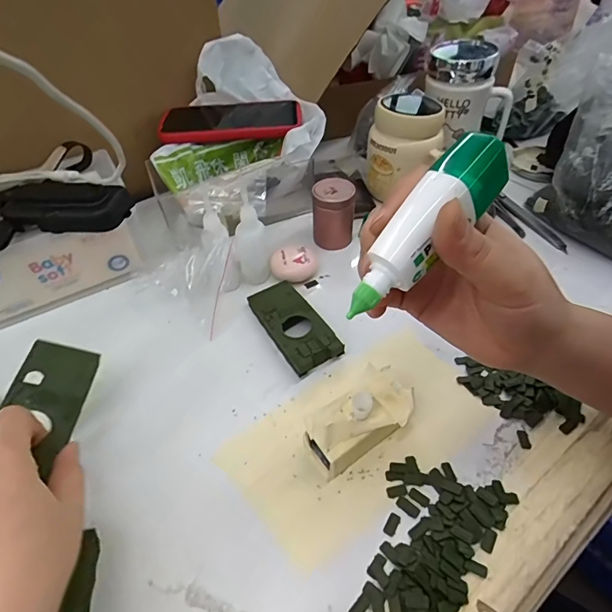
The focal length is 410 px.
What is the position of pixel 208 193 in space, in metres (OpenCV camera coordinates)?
(-0.100, -0.116, 0.424)

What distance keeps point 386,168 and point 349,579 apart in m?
0.402

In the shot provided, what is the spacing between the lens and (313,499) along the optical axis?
29.1 cm

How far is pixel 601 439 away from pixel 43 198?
49.5 centimetres

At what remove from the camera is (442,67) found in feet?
1.513

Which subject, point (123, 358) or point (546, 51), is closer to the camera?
point (123, 358)

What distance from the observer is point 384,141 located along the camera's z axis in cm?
46.3

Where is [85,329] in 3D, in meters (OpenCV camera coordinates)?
(-0.222, 0.024, 0.415)

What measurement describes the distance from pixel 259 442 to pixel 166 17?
545 millimetres

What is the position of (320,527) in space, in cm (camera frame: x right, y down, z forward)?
(1.0, 15.0, 27.9)

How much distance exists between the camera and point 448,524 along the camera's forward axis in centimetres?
27.1

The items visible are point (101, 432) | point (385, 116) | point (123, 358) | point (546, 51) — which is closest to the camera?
point (101, 432)

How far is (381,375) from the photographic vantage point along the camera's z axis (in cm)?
31.5

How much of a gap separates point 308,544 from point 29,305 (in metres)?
0.346

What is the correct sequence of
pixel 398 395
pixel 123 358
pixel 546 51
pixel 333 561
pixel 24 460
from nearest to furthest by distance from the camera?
pixel 24 460
pixel 333 561
pixel 398 395
pixel 123 358
pixel 546 51

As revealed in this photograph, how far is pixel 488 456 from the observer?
30.4 cm

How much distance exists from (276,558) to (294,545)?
0.044ft

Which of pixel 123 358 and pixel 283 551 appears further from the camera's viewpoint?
pixel 123 358

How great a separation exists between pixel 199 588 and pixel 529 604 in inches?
7.90

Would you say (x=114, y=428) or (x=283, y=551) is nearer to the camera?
(x=283, y=551)

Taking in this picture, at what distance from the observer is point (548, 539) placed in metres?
0.267

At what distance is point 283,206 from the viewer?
500 mm

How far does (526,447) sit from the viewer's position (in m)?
0.306
